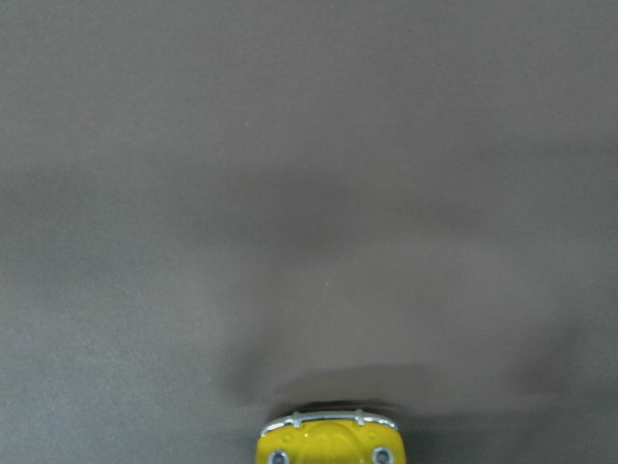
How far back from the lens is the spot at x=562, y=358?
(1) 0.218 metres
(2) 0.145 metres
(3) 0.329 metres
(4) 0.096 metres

2

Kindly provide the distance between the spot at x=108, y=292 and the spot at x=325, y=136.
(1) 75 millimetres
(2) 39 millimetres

1

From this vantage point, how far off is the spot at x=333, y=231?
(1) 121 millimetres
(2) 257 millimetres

1

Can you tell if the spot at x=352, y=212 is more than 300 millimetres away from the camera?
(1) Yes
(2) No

2

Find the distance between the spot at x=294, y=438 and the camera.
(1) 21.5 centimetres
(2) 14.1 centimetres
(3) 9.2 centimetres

2

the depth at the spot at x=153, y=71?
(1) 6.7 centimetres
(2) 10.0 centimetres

2

